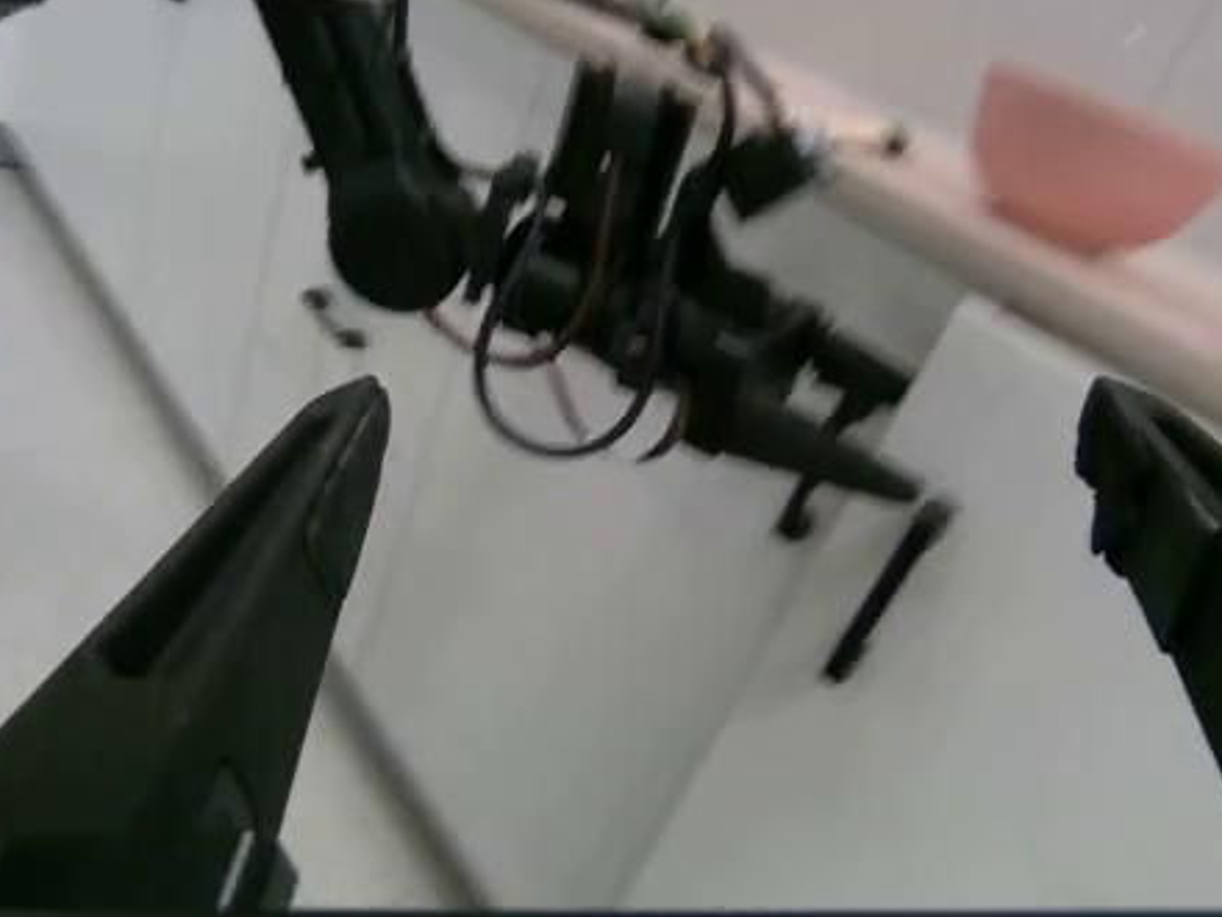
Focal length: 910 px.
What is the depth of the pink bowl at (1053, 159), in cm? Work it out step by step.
Physical size: about 12.2 cm
Endpoints: (976, 126), (1190, 219)
Size in the image = sqrt((1190 - 976)^2 + (219 - 126)^2) = 233 px
Distance from the camera = focal length * physical size / size in the image = 910 * 12.2 / 233 = 47.6 cm
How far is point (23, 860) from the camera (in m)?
0.061
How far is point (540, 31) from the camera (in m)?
0.669
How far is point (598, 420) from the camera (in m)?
0.653
